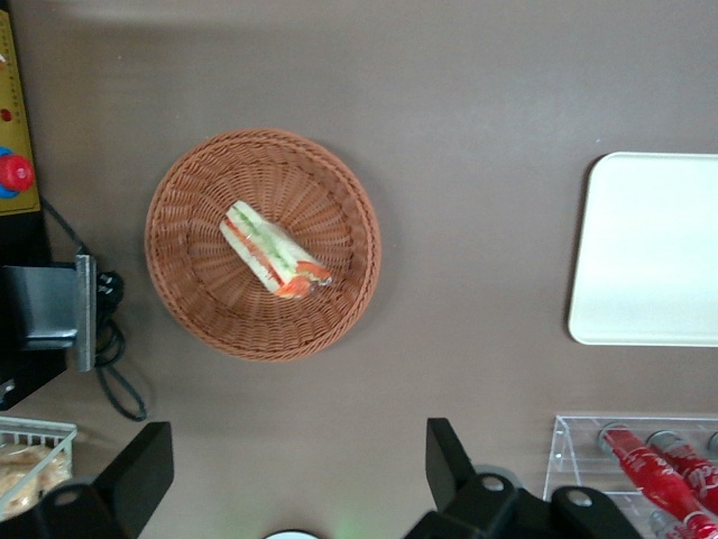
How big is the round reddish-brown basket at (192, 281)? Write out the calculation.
Actual size ≈ 29.1 cm
Opposite edges: (145, 245), (379, 245)
Size in the image = 379 − 145 = 234 px
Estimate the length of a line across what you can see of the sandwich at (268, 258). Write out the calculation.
Actual size ≈ 5.8 cm
Opposite edges: (255, 274), (288, 236)
Size in the image = √((288 − 255)² + (274 − 236)²) = 50 px
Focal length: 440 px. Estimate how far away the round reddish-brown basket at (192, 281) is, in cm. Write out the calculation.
Depth = focal length × actual size / size in the image = 440 × 29.1 / 234 = 54.7 cm
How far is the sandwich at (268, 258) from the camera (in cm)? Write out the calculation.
Depth = focal length × actual size / size in the image = 440 × 5.8 / 50 = 51.0 cm
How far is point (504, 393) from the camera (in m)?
0.649
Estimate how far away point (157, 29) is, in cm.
52.7
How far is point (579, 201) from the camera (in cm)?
57.7
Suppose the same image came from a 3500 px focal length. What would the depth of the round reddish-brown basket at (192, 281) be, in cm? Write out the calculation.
Depth = focal length × actual size / size in the image = 3500 × 29.1 / 234 = 435.3 cm
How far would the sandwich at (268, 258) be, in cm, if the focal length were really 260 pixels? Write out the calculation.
Depth = focal length × actual size / size in the image = 260 × 5.8 / 50 = 30.2 cm
